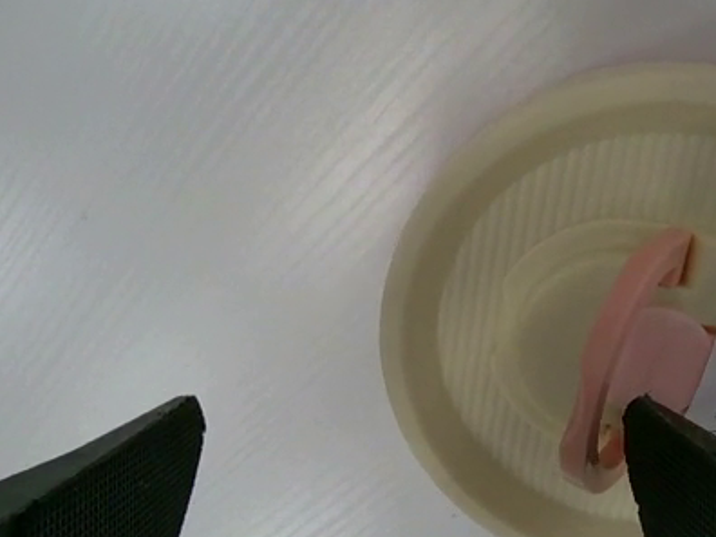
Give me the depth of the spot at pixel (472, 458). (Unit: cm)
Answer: Approximately 17 centimetres.
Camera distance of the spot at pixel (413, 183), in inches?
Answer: That's 8 inches.
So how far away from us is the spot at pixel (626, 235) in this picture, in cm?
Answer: Around 14 centimetres.
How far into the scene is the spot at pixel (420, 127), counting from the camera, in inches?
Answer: Maybe 8 inches.
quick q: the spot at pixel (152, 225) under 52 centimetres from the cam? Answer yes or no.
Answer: Yes.
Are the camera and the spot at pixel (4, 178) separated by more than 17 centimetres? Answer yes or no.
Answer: Yes.
